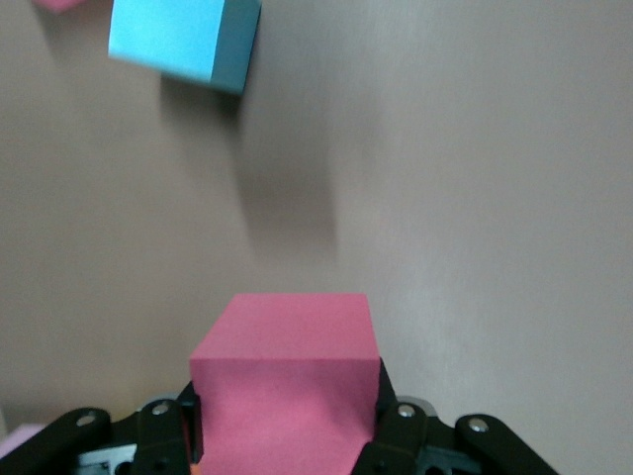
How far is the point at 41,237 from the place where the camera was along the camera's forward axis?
12.12 inches

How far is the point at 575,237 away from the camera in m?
0.265

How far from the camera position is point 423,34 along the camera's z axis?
0.810 feet

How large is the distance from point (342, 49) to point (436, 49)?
2.41 inches

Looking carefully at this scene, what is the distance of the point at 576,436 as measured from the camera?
0.981 feet

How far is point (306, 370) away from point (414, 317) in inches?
7.33

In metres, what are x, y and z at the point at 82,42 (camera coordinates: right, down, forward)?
(-0.169, -0.142, 0.270)

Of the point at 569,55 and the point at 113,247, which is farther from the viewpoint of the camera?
the point at 113,247

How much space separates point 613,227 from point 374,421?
23.9 cm

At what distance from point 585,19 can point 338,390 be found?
0.882 ft

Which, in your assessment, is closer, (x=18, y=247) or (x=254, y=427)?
(x=254, y=427)

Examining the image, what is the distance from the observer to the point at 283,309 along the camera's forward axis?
6.48 inches

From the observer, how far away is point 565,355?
0.285 m

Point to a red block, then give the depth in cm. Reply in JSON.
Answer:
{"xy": [288, 391], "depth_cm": 12.3}

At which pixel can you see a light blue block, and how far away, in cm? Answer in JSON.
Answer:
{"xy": [183, 39], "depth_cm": 20.7}

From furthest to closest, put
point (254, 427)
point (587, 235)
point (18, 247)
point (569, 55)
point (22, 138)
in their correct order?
1. point (18, 247)
2. point (22, 138)
3. point (587, 235)
4. point (569, 55)
5. point (254, 427)

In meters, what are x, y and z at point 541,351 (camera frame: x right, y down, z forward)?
(0.167, 0.083, 0.286)

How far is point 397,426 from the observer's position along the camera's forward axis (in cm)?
10.7

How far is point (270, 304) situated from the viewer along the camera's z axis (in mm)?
170
